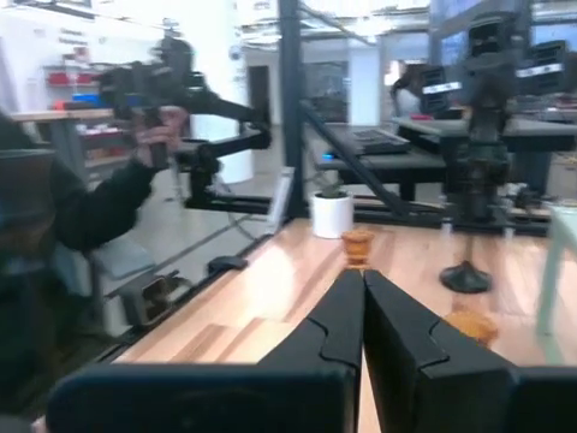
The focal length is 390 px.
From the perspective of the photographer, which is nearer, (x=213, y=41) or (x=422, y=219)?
(x=422, y=219)

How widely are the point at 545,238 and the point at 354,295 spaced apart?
0.703 m

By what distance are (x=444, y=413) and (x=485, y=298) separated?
19.06 inches

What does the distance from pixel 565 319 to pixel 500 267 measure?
13.8cm

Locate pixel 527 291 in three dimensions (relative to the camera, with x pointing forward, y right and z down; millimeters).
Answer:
(479, 309, 97)

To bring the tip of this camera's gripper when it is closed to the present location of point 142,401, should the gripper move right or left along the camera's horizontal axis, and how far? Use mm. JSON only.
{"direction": "left", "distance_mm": 34}

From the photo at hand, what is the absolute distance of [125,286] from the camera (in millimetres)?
442

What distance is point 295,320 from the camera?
452 millimetres

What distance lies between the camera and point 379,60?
146.55 inches

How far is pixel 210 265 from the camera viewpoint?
60.7 centimetres

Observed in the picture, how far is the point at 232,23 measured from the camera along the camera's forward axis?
145.19 inches

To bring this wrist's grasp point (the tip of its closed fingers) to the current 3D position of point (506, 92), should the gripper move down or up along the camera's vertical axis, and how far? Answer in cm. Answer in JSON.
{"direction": "up", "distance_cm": 18.9}

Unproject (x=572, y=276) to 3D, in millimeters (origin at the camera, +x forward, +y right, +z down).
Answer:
(509, 396, 83)

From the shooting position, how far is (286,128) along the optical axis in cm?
77.8

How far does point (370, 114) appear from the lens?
3.841 metres

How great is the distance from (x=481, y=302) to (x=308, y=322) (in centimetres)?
46.2

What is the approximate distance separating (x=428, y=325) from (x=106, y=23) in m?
4.012

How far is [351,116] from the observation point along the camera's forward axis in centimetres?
390.6

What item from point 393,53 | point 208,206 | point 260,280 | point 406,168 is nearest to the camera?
point 260,280

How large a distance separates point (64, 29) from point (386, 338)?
3.880 meters

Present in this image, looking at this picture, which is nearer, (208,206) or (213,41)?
(208,206)

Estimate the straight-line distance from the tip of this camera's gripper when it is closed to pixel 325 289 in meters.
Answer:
0.422

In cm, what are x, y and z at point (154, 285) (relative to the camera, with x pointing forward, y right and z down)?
(45.4, -14.9, 7.8)

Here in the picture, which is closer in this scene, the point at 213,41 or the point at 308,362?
the point at 308,362

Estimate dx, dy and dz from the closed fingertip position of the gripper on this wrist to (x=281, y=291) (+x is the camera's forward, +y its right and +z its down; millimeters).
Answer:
(414, -28, 80)

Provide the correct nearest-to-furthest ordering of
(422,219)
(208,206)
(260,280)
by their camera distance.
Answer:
(260,280)
(422,219)
(208,206)

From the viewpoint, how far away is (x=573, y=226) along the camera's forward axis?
1.016 ft
